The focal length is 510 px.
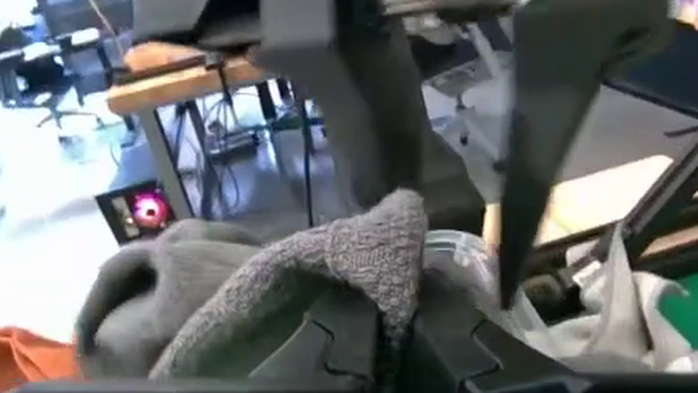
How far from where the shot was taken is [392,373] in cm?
8.9

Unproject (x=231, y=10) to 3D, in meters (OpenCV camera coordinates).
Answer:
(-0.040, -0.063, 0.170)

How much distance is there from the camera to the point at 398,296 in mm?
84

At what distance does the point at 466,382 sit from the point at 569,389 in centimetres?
2.2

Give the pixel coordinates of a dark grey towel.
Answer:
(374,258)

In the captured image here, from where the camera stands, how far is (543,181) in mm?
153

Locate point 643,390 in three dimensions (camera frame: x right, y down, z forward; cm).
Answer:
(2.0, 1.3, 3.6)

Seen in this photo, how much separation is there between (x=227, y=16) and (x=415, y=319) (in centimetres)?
13.3

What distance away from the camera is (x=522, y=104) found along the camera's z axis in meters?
0.15

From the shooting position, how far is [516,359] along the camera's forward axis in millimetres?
64

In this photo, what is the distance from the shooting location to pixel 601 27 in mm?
139

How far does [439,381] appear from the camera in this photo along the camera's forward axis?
67mm

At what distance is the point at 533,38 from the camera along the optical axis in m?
0.15
